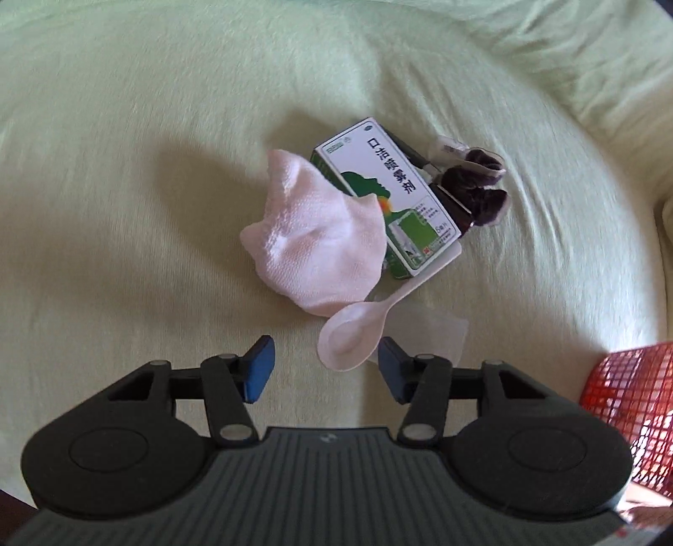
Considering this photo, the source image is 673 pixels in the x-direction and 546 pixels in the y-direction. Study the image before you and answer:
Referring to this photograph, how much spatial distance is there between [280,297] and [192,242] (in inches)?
2.66

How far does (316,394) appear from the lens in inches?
7.87

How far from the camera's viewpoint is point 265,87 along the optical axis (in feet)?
0.745

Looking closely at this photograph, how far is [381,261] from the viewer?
0.200 metres

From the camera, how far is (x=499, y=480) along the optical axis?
4.2cm

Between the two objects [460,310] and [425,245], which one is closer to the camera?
[425,245]

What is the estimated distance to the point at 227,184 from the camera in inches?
7.92

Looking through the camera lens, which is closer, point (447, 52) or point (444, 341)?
point (444, 341)

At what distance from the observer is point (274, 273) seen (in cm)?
16.9

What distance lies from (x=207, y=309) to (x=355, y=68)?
0.855 ft

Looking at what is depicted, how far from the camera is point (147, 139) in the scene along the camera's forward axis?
188mm

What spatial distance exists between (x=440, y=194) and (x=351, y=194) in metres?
0.078

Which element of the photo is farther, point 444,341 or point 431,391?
point 444,341

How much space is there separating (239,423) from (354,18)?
0.405 m

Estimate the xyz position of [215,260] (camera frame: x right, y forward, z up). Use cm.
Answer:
(-7.1, 19.1, 0.4)

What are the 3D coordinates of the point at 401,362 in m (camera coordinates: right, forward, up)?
(0.026, 0.106, -0.034)

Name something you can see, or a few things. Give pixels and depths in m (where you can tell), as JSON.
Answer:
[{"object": "sock", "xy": [316, 240], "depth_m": 0.170}, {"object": "plastic spoon", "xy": [358, 332]}]

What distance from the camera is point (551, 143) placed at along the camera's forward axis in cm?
31.3
